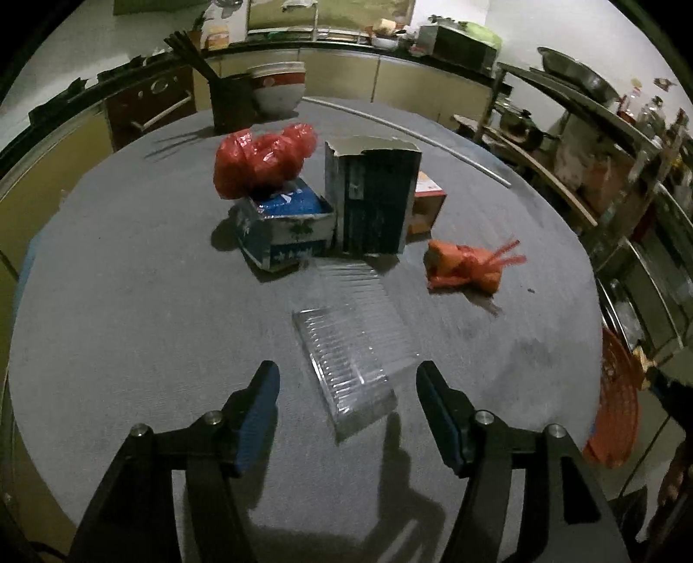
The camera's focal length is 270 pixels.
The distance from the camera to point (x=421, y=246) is 23.1 cm.
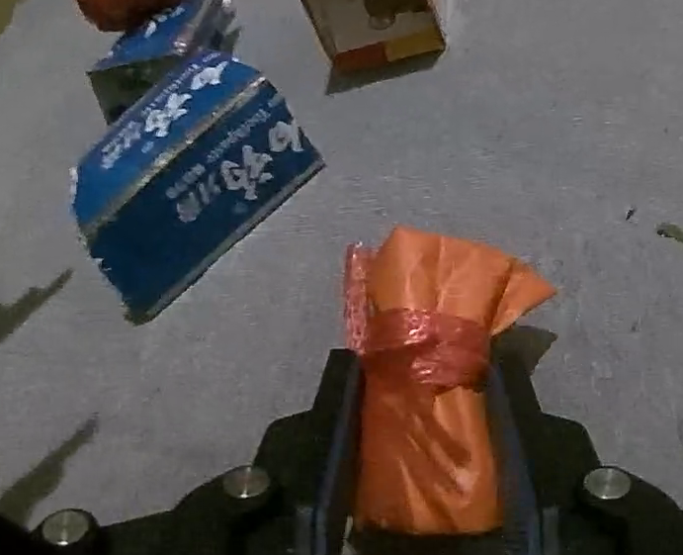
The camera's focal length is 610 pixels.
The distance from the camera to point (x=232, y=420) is 18.5 cm.
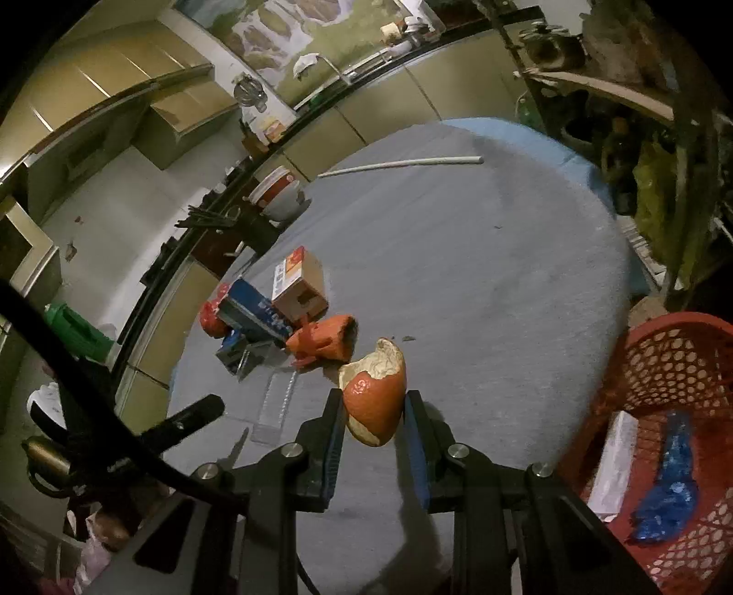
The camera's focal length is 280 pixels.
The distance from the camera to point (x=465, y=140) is 33.6 cm.
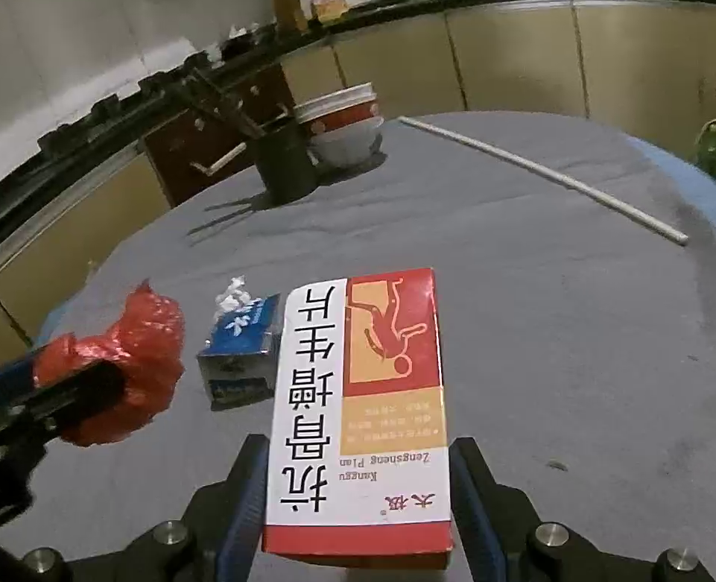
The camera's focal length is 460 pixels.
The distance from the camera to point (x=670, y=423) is 21.1 cm.
